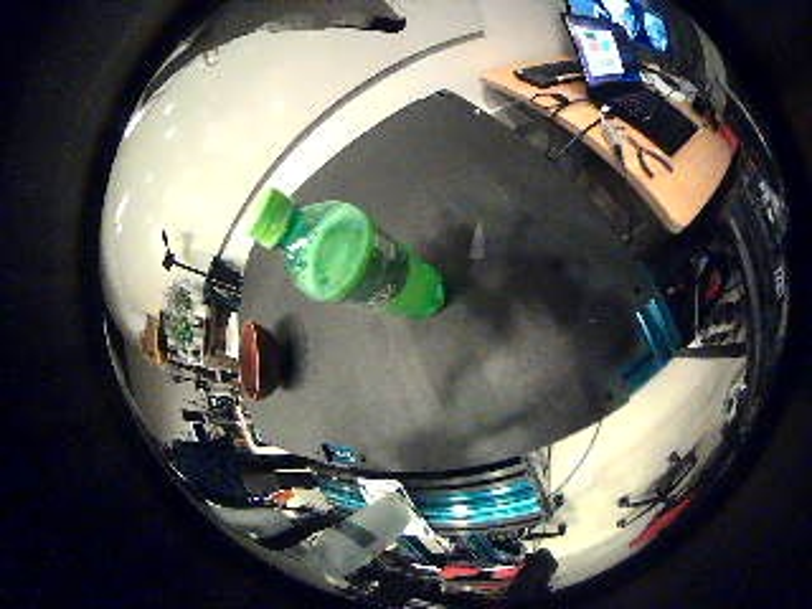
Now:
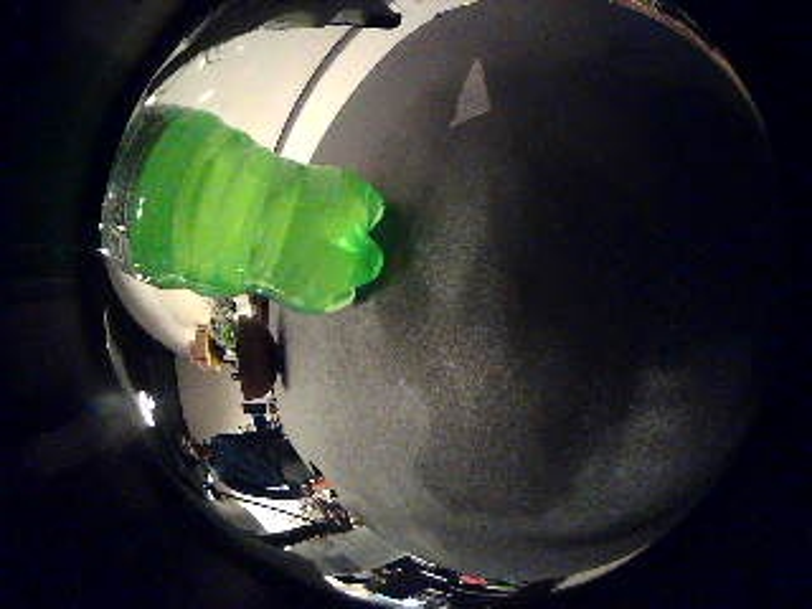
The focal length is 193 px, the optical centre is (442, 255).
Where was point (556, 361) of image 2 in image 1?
[494, 326]
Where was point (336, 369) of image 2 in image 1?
[402, 349]
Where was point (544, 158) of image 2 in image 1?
[494, 281]
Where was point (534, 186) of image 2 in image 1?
[491, 288]
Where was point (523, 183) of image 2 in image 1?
[488, 287]
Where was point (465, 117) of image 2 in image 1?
[473, 255]
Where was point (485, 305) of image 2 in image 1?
[478, 315]
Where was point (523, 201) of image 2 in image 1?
[488, 291]
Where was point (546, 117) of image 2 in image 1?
[498, 267]
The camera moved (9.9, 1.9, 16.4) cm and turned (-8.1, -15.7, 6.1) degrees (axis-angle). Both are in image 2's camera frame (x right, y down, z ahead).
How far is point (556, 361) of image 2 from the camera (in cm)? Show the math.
Match in image 1: (494, 326)
Lens distortion: too large to triangulate
Depth by eye ≈ 3.9 cm
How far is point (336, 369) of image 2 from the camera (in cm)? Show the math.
Match in image 1: (402, 349)
Lens distortion: too large to triangulate
Depth by eye ≈ 10.7 cm
